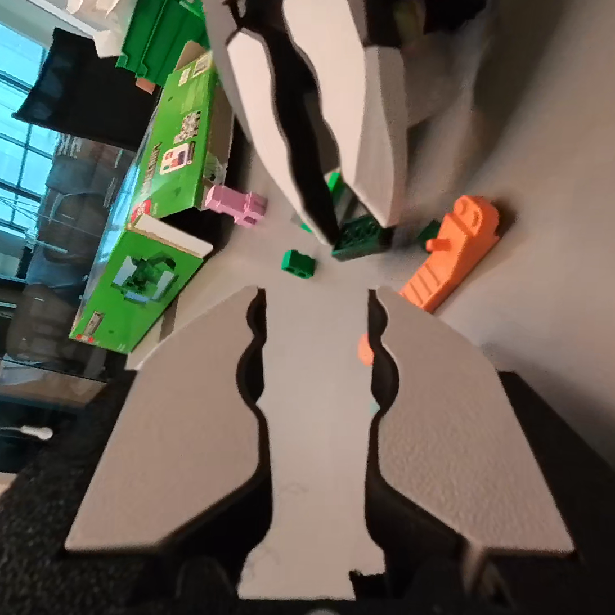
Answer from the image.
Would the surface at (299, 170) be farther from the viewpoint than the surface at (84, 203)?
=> Nope
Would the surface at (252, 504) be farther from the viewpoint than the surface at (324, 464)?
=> Nope
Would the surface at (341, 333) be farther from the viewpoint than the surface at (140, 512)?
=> Yep
